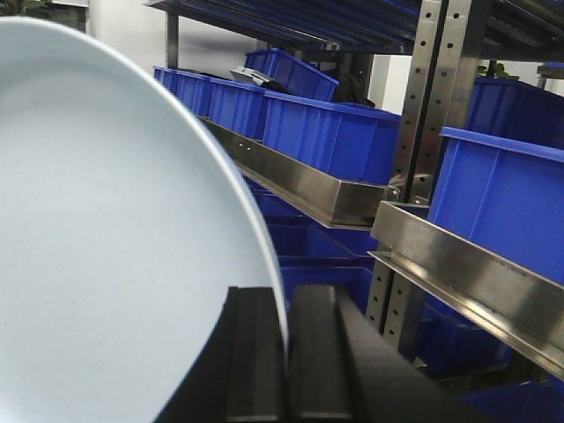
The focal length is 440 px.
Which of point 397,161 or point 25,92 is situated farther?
point 397,161

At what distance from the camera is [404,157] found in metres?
0.87

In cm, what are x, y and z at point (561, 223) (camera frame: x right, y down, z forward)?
(35.3, 3.3, 55.0)

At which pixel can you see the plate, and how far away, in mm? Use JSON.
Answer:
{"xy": [105, 229], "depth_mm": 167}

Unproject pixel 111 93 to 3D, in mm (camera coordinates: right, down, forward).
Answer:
(-59, -36, 154)

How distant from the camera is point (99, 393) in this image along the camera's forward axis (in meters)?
0.17

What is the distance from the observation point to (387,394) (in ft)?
0.23

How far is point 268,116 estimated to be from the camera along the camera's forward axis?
3.873ft

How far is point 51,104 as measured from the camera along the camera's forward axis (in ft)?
0.54

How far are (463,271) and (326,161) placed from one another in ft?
1.40

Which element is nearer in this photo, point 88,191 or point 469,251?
point 88,191

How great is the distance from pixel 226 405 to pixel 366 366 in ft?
0.09

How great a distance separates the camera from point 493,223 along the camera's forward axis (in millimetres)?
621

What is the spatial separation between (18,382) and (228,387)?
14.5 centimetres

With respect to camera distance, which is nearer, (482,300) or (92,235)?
(92,235)

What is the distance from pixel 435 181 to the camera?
82.9 centimetres

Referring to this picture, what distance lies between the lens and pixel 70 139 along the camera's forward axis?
0.554 feet

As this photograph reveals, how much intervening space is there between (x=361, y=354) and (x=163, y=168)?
3.94 inches
